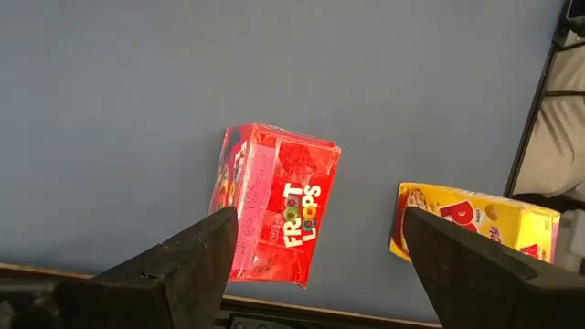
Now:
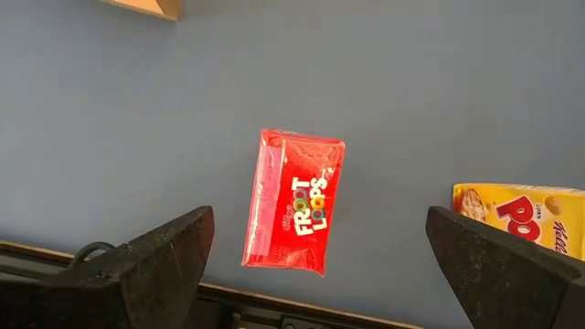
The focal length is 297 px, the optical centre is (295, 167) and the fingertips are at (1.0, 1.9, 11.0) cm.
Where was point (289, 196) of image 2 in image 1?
[279, 204]
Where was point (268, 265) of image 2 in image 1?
[249, 279]
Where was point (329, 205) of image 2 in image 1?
[320, 214]
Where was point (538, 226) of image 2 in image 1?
[476, 228]
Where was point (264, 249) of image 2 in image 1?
[247, 262]
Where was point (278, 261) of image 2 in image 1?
[261, 275]
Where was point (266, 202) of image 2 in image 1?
[254, 210]
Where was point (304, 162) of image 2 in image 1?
[299, 166]
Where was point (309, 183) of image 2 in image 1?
[302, 190]
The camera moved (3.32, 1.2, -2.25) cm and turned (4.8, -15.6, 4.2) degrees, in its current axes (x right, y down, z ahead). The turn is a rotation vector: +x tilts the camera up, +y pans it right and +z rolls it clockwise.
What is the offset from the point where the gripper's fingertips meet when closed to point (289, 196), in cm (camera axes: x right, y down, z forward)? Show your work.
Same point in image 1: (279, 204)
Lens distortion: small
With the camera's turn undone = (279, 204) rotated by (-4.8, 15.6, -4.2) degrees = (365, 229)
Shift in x = 365 - 289 = 76 px
Pixels from centre = 365 - 295 = 70 px
Depth = (focal length * move right - pixels from centre * move ahead) / shift = (297 * 3.32 - 70 * (-2.25)) / 76 = (986.04 - (-157.5)) / 76 = 1143.54 / 76 = 15.0 cm
Right of the camera = (x - centre x) * depth / focal length = (289 - 295) * 15.0 / 297 = -0.3 cm
Down from the camera = (y - centre y) * depth / focal length = (196 - 167) * 15.0 / 297 = 1.5 cm
From the fingertips = (right, down, depth) - fingertips = (-0.3, 1.5, 15.0) - (1.0, 1.9, 11.0) = (-1.3, -0.4, 4.0) cm
Between the fingers? no
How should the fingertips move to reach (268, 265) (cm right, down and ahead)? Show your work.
Same point in image 1: (249, 279)
Lens distortion: small
With the camera's turn undone = (249, 279) rotated by (-4.8, 15.6, -4.2) degrees = (340, 309)
Shift in x = 340 - 268 = 72 px
Pixels from centre = 340 - 295 = 45 px
Depth = (focal length * move right - pixels from centre * move ahead) / shift = (297 * 3.32 - 45 * (-2.25)) / 72 = (986.04 - (-101.25)) / 72 = 1087.29 / 72 = 15.1 cm
Right of the camera = (x - centre x) * depth / focal length = (268 - 295) * 15.1 / 297 = -1.4 cm
Down from the camera = (y - centre y) * depth / focal length = (265 - 167) * 15.1 / 297 = 5.0 cm
From the fingertips = (right, down, depth) - fingertips = (-1.4, 5.0, 15.1) - (1.0, 1.9, 11.0) = (-2.4, 3.1, 4.1) cm
Between the fingers? no
